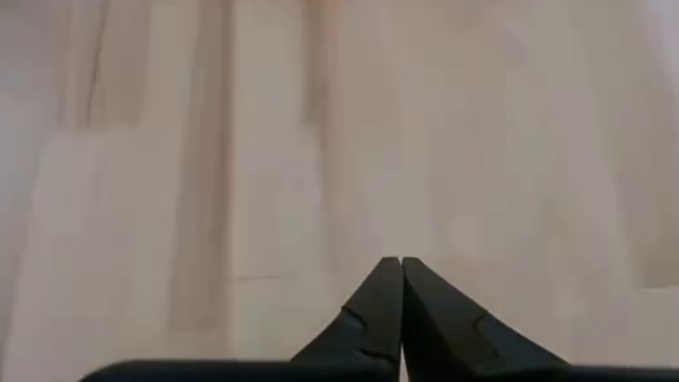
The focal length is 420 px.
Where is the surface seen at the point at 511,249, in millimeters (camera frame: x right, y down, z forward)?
(82, 28, 191)

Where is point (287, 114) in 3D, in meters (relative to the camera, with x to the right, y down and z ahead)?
(-0.025, -0.038, 0.209)

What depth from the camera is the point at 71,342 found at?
7.06 inches

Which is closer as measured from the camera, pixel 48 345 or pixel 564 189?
pixel 48 345

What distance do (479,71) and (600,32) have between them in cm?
7.6

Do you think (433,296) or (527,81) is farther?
(527,81)

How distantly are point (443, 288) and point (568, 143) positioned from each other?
16.2 centimetres

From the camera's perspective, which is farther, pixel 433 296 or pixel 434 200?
pixel 434 200

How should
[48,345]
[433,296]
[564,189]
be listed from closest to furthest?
[433,296] < [48,345] < [564,189]

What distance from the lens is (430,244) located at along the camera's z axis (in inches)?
7.55

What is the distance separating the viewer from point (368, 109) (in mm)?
210

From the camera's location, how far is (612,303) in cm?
18.4

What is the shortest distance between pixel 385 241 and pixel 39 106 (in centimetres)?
18.0

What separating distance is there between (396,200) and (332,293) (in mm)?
53

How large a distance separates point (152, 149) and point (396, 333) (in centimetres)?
17.5

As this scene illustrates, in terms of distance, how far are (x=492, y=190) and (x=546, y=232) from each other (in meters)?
0.033

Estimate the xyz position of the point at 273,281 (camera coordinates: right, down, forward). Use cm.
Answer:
(-2.9, 4.1, 18.7)

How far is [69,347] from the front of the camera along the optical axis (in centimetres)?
17.9

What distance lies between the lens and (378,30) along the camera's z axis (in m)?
0.223

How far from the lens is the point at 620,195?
199 millimetres

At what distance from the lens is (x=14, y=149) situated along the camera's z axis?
7.98 inches

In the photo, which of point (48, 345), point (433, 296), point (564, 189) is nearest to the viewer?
point (433, 296)

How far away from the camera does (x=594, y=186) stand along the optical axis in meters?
0.200
